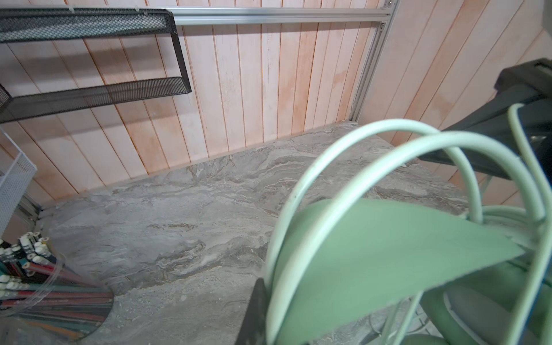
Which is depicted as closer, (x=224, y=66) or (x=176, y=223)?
(x=176, y=223)

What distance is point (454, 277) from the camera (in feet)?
0.18

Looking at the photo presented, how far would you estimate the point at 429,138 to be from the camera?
67 millimetres

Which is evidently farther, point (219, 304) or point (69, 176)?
point (69, 176)

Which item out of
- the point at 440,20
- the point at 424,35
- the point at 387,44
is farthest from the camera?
the point at 387,44

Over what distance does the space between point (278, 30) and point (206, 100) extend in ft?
0.98

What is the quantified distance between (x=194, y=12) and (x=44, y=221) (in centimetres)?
60.9

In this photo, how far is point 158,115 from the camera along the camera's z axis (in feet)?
1.85

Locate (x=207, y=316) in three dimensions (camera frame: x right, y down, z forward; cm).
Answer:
(-11.7, 24.2, 36.1)

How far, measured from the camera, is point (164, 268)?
418 mm

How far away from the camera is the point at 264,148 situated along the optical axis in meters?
0.73

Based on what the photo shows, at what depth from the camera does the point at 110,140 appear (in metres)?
0.54

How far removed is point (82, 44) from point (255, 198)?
50.9 cm

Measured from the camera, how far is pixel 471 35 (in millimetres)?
552

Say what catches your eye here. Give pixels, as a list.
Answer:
- headband [388, 253]

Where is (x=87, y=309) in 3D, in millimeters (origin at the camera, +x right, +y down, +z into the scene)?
(-306, 206, 322)

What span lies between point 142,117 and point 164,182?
18.2 centimetres

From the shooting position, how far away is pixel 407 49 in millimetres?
692
